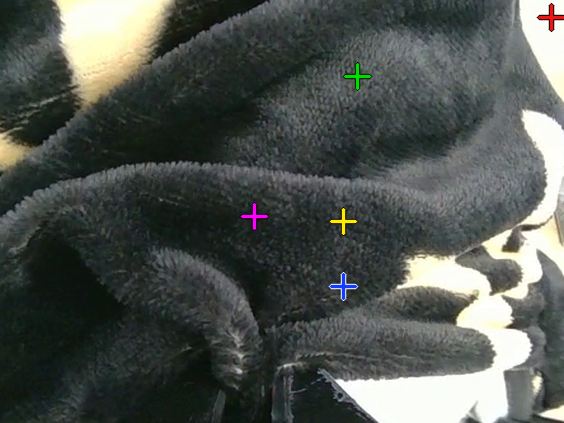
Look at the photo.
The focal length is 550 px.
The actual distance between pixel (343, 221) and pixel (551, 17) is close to 41.8 centimeters.
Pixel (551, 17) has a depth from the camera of 44.0 centimeters.
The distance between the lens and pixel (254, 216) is 10.6 centimeters.
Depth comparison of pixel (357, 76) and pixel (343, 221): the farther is pixel (357, 76).
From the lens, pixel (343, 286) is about 11.4 centimeters away.
